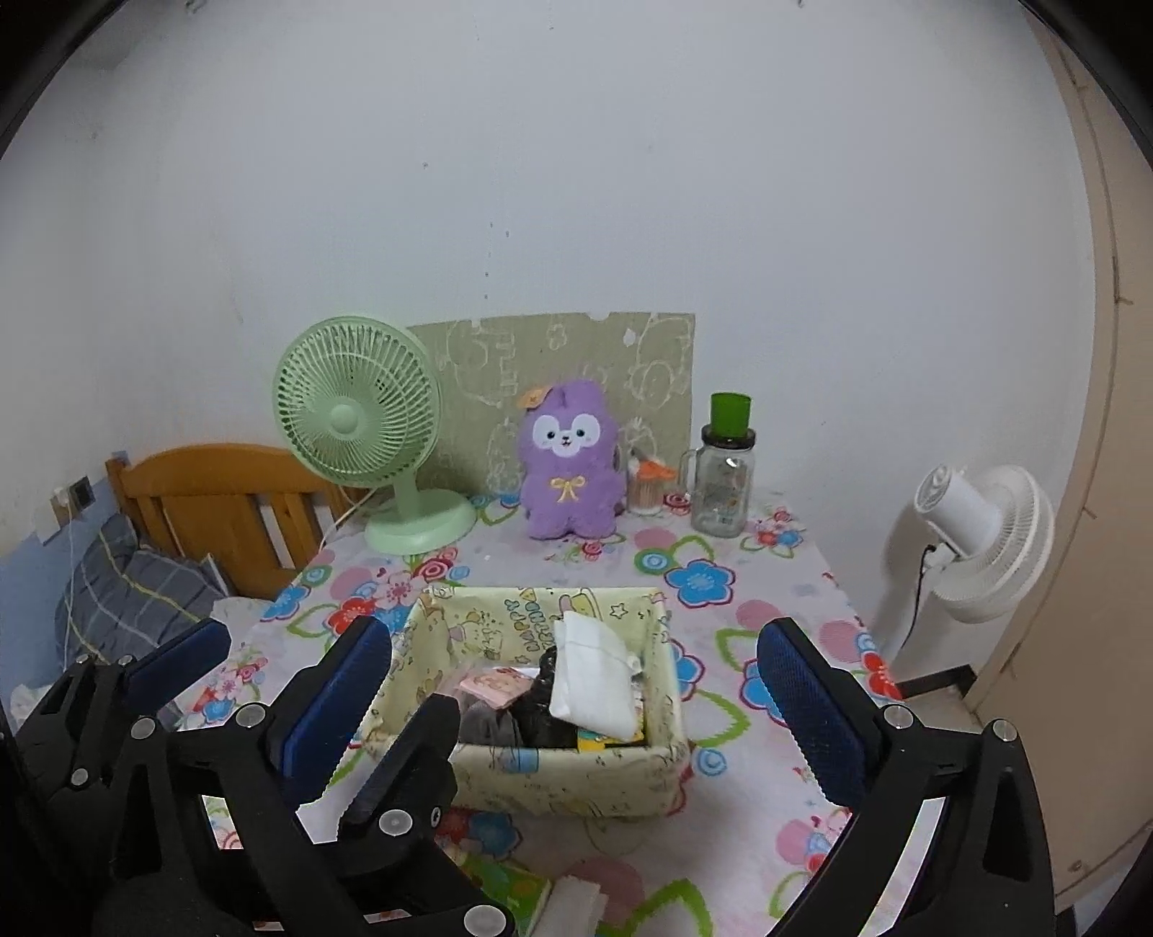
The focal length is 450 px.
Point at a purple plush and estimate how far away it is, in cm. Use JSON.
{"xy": [568, 466], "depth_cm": 57.2}
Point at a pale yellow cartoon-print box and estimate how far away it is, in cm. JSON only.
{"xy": [576, 778], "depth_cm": 21.6}
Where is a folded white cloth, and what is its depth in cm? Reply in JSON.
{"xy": [595, 680], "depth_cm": 28.2}
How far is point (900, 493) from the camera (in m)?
0.675
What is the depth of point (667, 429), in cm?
66.5
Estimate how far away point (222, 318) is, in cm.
60.1
